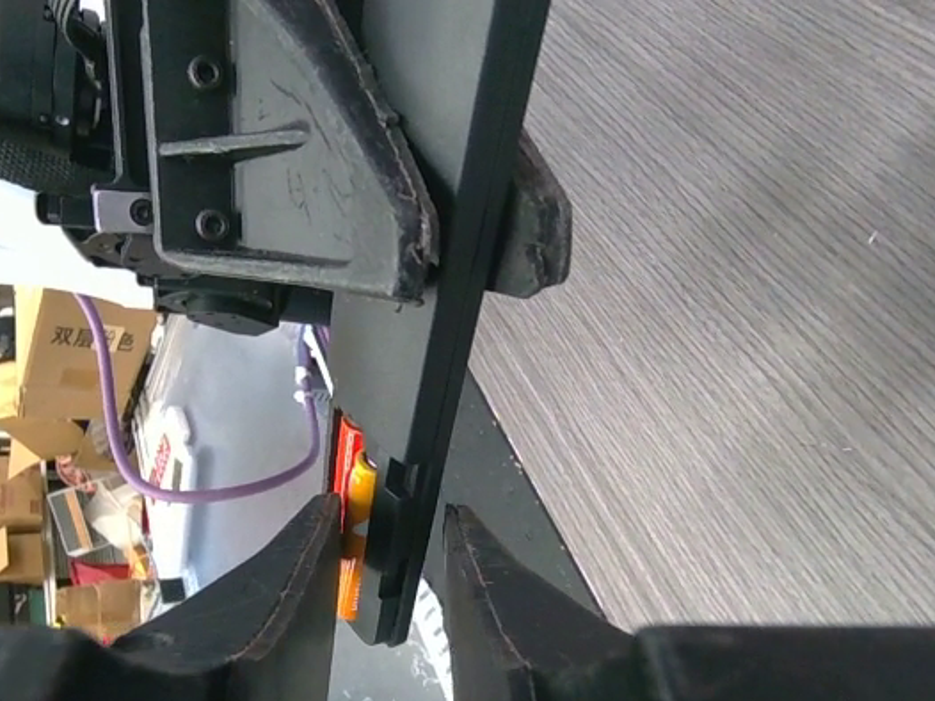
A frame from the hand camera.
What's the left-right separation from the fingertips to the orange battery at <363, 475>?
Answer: Should be 0.5 cm left.
